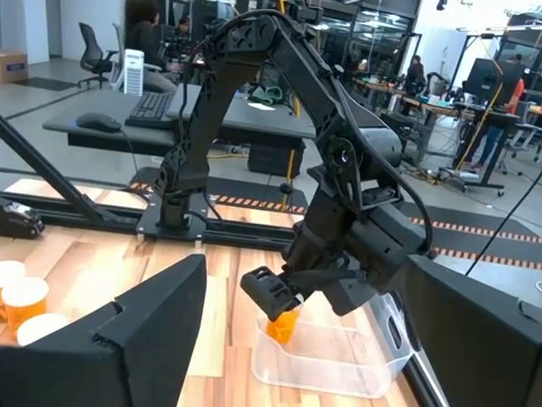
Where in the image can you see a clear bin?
[330,361]

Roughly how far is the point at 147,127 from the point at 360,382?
940 mm

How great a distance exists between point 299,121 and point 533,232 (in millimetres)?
3304

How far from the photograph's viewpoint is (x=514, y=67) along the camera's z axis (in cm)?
353.8

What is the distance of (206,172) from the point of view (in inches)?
25.85

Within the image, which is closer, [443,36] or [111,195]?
[111,195]

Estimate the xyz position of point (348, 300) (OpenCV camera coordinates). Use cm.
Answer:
(8.7, 10.8, 40.7)

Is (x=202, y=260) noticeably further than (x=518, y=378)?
Yes

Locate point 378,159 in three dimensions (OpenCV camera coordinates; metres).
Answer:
(0.106, -0.043, 0.357)

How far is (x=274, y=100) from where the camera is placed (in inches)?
56.93

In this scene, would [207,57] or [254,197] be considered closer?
[207,57]

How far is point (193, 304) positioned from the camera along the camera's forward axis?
0.302 ft

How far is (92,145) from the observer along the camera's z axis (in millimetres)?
1028

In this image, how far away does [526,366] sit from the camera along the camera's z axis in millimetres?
61

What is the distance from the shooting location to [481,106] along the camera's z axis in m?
3.657

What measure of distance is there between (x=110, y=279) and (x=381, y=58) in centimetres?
526.1

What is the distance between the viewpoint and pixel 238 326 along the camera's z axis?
532 millimetres

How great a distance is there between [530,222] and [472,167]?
3.303ft
